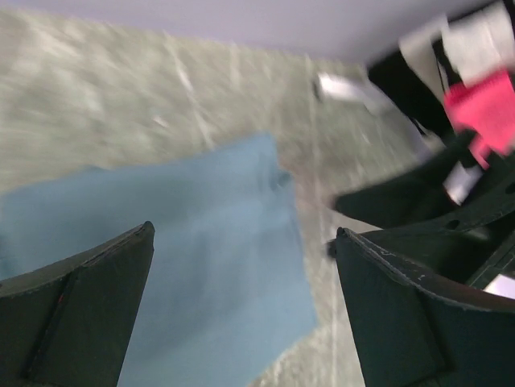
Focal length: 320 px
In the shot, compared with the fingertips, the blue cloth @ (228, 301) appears lower.
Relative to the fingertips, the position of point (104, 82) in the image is higher.
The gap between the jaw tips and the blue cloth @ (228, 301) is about 205 millimeters.
